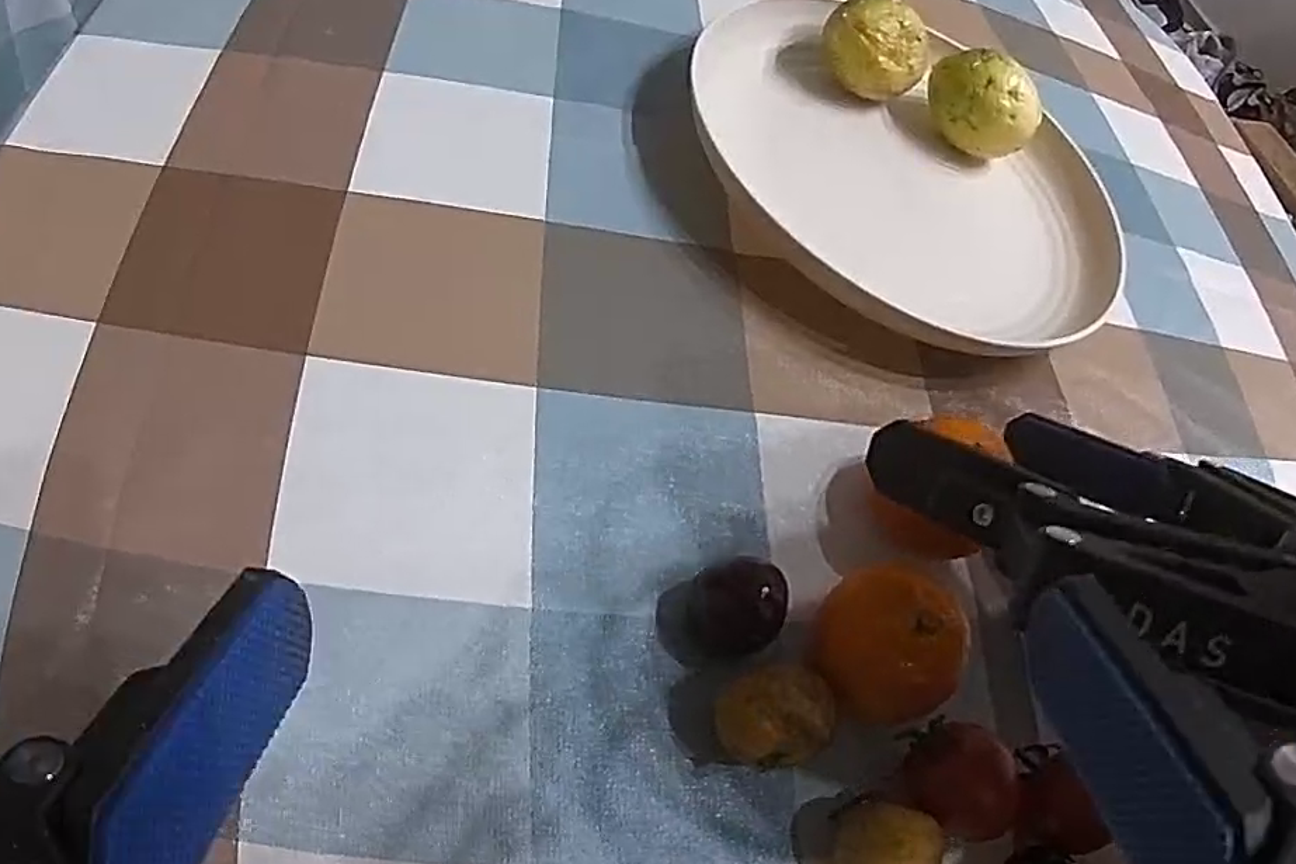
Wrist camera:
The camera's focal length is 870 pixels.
If the dark fruit located at (x=740, y=604) tows the small yellowish fruit located at (x=982, y=97) behind it, which way is the pair heading in the image, left or right? Answer: left
A case fits the small yellowish fruit located at (x=982, y=97) snugly. Would there be room to spare if the dark fruit located at (x=740, y=604) were put in it instead? Answer: yes
If I'm setting the dark fruit located at (x=740, y=604) down, will it need more room than the small yellowish fruit located at (x=982, y=97)? Answer: no
Rejecting the object shown higher in the frame, which of the small yellowish fruit located at (x=982, y=97) or the dark fruit located at (x=740, y=604) would be chosen? Answer: the dark fruit
If the arm is centered on the small yellowish fruit located at (x=982, y=97) and needs to be centered on the dark fruit located at (x=740, y=604), does it move left or right in the camera view? Answer: left
Of the dark fruit located at (x=740, y=604) and the small yellowish fruit located at (x=982, y=97), is the small yellowish fruit located at (x=982, y=97) the one that isn't nearer the camera? Answer: yes
